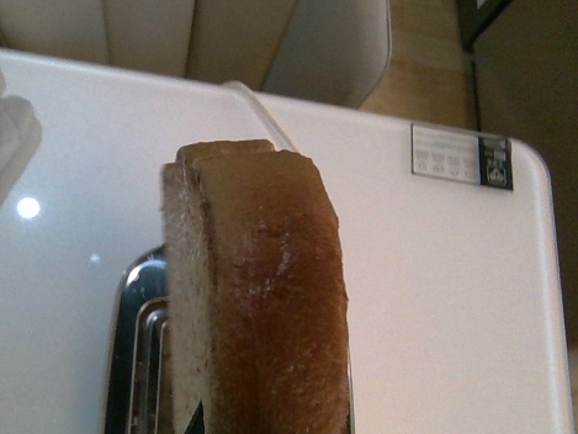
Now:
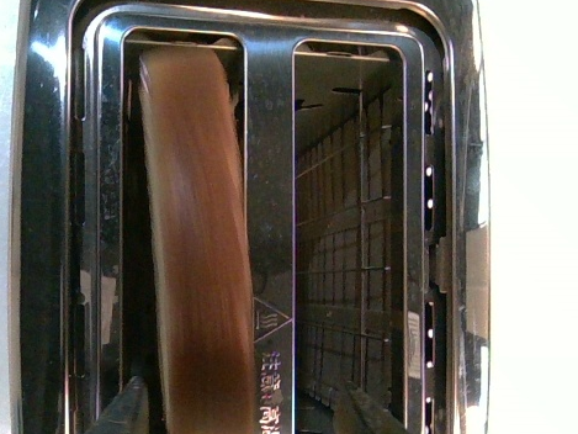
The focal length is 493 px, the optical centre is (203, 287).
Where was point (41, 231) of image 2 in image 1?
[117, 421]
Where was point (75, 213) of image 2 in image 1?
[134, 413]
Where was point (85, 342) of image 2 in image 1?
out of view
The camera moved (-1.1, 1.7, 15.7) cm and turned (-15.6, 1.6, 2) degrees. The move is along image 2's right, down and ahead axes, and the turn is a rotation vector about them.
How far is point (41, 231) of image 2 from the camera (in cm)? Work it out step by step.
Match in image 1: (117, 421)
Lens distortion: small
Without the rotation = (117, 421) rotated by (15.6, -1.6, -2) degrees = (108, 287)
Shift in x = 108 - 41 = 67 px
Pixels from centre = 108 - 203 = -95 px
Depth = (focal length * move right - pixels from centre * move ahead) / shift = (493 * (-1.1) - (-95) * 15.7) / 67 = (-542.3 - (-1491.5)) / 67 = 949.2 / 67 = 14.2 cm
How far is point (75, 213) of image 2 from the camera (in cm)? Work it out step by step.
Match in image 1: (134, 413)
Lens distortion: small
Without the rotation = (134, 413) rotated by (15.6, -1.6, -2) degrees = (124, 279)
Shift in y = 279 - 213 = 66 px
Pixels from centre = 279 - 287 = -8 px
Depth = (focal length * move down - pixels from centre * move ahead) / shift = (493 * 1.7 - (-8) * 15.7) / 66 = (838.1 - (-125.6)) / 66 = 963.7 / 66 = 14.6 cm
